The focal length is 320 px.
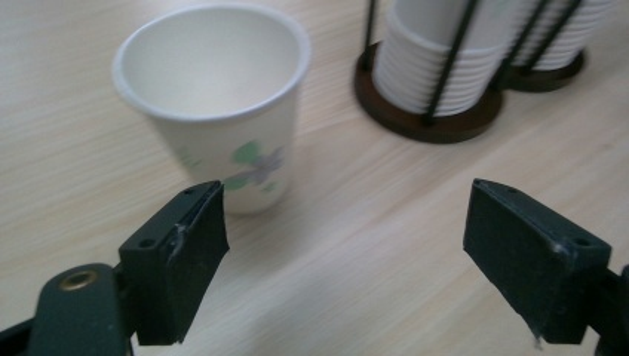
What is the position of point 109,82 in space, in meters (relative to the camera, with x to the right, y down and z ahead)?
(-0.149, -0.070, 0.231)

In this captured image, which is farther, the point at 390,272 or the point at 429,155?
the point at 429,155

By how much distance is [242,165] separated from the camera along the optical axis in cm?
13.1

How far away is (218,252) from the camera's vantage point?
9.1 centimetres

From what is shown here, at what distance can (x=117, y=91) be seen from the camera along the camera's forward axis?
0.743 feet

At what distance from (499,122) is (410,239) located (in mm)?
119

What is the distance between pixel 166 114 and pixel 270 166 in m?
0.049

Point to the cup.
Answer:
(223, 111)

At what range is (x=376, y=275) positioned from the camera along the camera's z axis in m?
0.157

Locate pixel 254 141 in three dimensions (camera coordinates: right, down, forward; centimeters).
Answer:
(-2.3, -1.4, 12.0)

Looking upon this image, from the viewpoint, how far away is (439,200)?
183mm

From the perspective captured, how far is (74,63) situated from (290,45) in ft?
0.662

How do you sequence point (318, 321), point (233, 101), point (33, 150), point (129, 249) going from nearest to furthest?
point (129, 249) < point (318, 321) < point (233, 101) < point (33, 150)

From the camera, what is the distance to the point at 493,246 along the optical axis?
0.270 ft

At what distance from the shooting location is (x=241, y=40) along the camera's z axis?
153 millimetres

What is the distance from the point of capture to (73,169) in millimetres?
185

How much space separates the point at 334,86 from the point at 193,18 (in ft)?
0.389

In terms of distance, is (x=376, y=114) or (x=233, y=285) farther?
(x=376, y=114)
